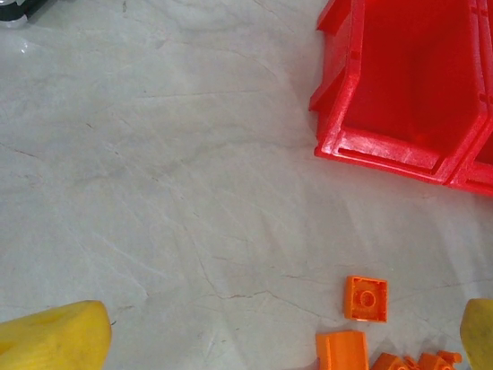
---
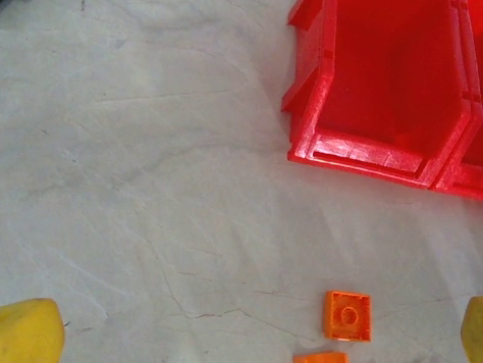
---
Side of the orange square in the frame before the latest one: right.
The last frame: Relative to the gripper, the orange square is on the right.
